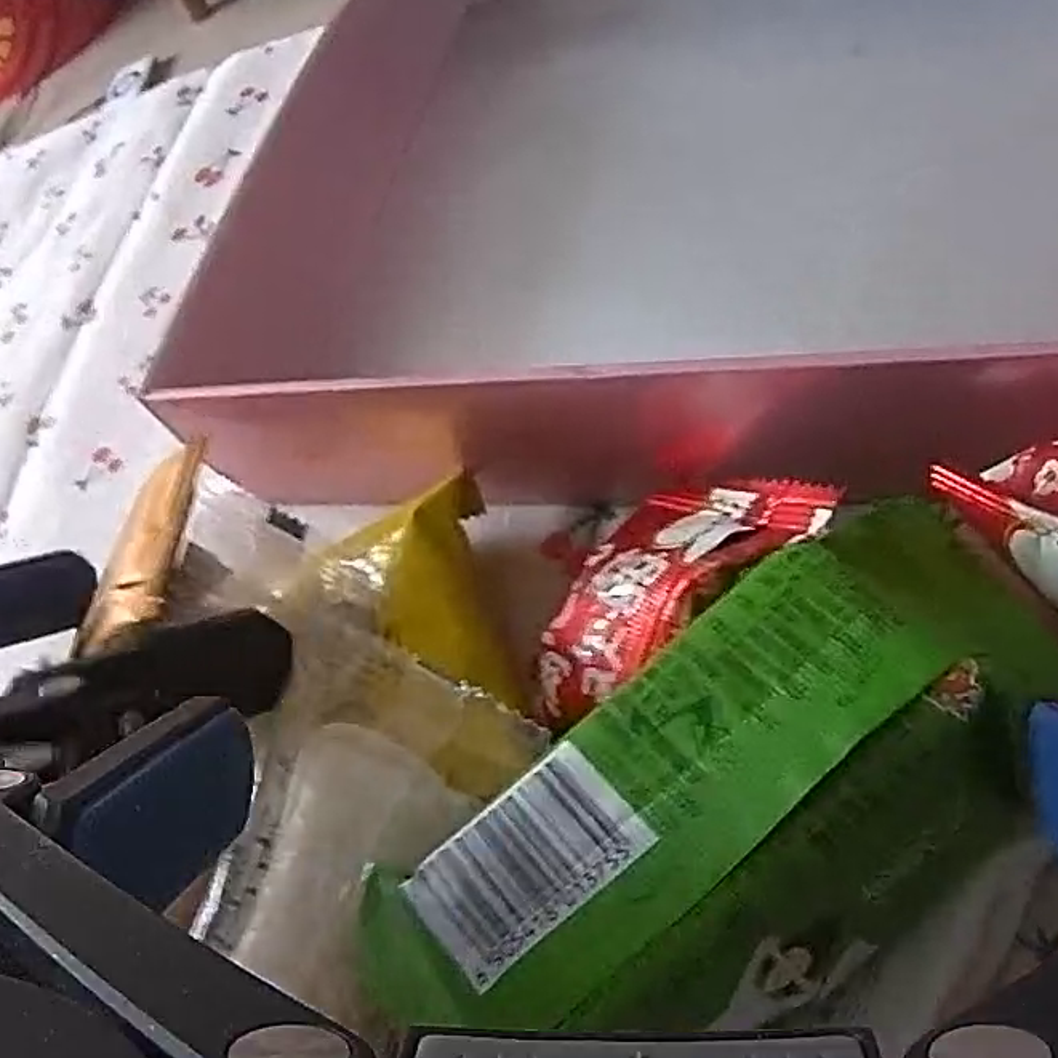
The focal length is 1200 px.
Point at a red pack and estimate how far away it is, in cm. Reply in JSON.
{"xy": [671, 553], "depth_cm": 19.8}
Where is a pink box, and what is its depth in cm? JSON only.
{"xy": [858, 154], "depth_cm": 28.5}
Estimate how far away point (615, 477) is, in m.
0.24
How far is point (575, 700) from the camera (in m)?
0.20
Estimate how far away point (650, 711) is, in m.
0.16
